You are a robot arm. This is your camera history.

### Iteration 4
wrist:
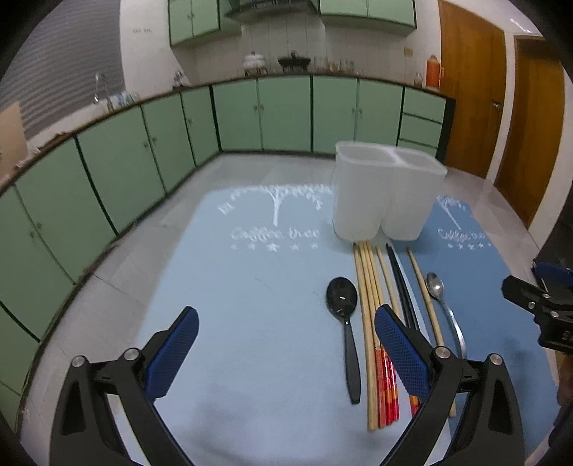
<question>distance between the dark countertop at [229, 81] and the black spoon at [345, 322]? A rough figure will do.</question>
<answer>2069 mm</answer>
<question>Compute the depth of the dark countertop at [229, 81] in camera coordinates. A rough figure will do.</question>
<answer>1500 mm</answer>
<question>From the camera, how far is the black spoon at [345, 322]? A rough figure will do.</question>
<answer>208 mm</answer>
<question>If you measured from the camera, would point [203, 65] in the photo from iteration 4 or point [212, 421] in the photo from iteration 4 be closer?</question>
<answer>Point [212, 421] in the photo from iteration 4</answer>

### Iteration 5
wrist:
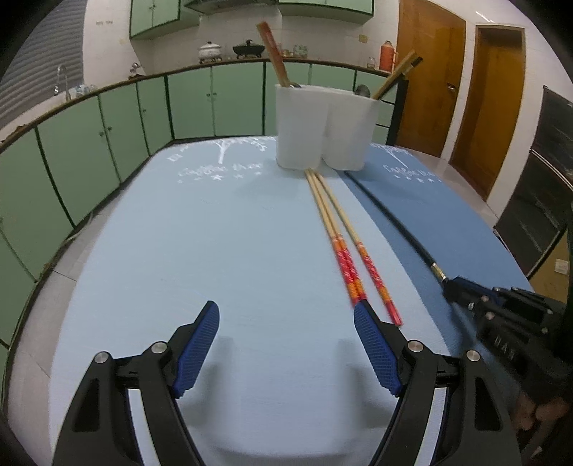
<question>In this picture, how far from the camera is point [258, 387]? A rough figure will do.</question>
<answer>112 mm</answer>
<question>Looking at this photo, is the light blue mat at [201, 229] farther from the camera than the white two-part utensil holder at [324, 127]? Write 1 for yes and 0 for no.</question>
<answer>0</answer>

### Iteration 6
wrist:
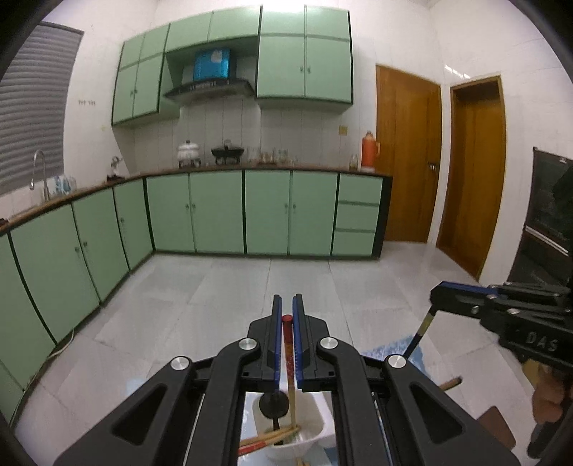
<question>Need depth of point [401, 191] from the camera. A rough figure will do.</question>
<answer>2165 mm</answer>

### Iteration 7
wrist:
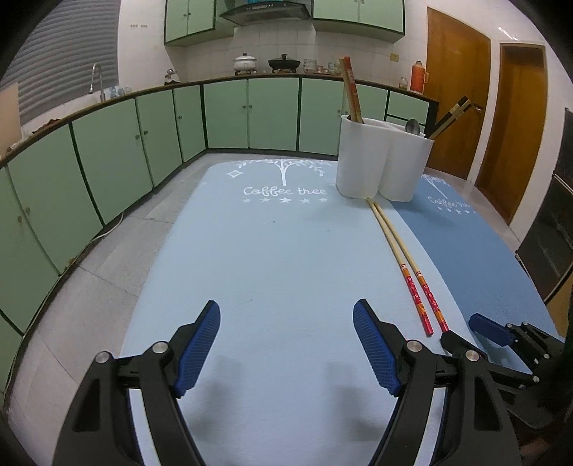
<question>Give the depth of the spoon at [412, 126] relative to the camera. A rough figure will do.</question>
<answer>295 mm</answer>
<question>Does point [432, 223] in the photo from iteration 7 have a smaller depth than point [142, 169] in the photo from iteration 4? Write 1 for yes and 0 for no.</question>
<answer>1</answer>

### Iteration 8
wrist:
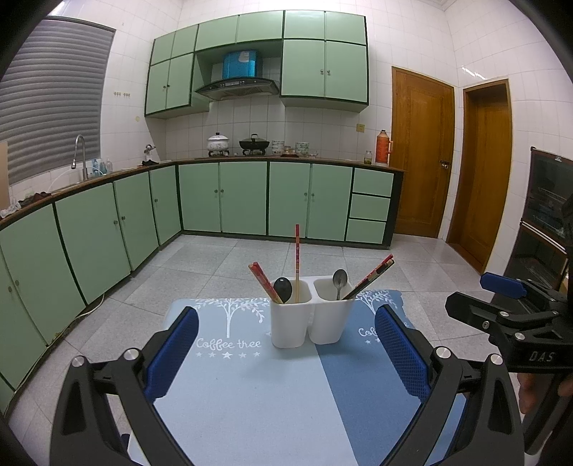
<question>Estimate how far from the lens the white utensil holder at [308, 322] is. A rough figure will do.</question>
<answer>381 mm</answer>
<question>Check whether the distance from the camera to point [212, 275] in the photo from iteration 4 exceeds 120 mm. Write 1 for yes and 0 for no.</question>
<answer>1</answer>
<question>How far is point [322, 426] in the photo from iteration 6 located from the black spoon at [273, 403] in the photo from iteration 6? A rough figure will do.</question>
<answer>61 mm</answer>
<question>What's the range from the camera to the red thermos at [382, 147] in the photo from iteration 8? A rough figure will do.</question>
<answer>1727 mm</answer>
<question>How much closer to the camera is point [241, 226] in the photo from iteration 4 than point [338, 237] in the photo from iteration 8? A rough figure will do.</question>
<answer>1658 mm</answer>
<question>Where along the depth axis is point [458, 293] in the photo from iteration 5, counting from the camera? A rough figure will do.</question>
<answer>142 mm</answer>
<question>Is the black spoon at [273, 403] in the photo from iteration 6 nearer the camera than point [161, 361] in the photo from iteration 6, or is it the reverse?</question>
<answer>The black spoon at [273, 403] in the photo from iteration 6</answer>
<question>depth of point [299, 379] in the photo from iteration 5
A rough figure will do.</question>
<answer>117 mm</answer>
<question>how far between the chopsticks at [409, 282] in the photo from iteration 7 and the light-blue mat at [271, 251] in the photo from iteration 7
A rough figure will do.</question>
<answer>152 mm</answer>
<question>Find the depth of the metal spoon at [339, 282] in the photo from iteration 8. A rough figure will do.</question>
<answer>408 mm</answer>
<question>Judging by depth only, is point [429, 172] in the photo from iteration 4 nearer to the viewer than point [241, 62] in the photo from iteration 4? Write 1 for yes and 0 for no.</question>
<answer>1</answer>
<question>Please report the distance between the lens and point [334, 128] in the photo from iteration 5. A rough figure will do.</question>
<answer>275 mm</answer>
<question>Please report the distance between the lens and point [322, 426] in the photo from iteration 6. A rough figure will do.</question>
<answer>164 mm</answer>
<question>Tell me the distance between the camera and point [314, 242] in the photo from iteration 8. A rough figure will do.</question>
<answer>2045 mm</answer>
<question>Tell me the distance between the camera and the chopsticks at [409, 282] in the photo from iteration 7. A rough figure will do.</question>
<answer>201 mm</answer>
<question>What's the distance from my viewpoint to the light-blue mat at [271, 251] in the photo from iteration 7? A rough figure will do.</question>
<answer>238 mm</answer>
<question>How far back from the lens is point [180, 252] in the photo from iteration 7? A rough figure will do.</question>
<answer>231 mm</answer>
